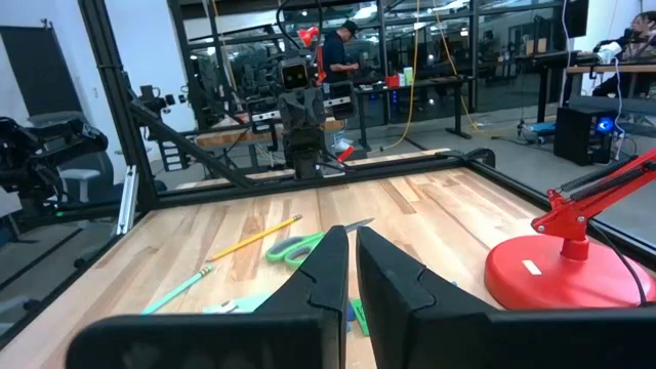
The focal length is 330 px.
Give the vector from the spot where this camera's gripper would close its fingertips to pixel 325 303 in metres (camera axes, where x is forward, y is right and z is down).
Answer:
(-0.049, -0.011, 0.004)

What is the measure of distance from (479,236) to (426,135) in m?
4.09

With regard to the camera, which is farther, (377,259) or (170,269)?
(170,269)

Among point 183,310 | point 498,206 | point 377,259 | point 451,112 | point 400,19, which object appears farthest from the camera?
point 451,112

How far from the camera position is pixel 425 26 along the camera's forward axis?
4.28m

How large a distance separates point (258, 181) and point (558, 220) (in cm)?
59.8

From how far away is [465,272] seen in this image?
0.40 metres

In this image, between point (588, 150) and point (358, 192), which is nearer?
point (358, 192)

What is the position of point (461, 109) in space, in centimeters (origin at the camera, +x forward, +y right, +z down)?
(464.7, 189.6, -101.6)

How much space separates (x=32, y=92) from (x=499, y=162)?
13.939 feet

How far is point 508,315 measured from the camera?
0.04 m

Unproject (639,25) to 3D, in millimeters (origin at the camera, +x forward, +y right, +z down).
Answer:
(2875, 2714, -1357)

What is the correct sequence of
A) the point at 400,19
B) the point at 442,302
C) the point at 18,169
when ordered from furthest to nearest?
the point at 400,19, the point at 18,169, the point at 442,302

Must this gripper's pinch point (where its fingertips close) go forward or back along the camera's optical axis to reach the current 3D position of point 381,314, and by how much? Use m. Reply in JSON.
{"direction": "back", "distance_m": 0.033}

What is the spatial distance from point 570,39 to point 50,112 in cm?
495.8

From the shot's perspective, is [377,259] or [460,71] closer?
[377,259]

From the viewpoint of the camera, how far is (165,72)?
3528mm

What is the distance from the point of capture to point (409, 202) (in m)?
0.62

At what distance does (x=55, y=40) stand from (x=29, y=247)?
185.9cm

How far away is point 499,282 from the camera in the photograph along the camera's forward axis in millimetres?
346

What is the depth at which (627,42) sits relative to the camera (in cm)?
288.8

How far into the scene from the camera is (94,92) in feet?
10.93

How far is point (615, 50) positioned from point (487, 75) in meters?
1.65

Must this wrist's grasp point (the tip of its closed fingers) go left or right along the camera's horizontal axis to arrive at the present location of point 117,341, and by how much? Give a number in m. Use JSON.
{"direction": "left", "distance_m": 0.033}

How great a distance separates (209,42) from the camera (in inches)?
144.69

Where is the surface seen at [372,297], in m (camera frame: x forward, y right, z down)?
(0.084, 0.012, 0.029)

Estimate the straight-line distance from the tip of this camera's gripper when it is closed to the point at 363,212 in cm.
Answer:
49.9
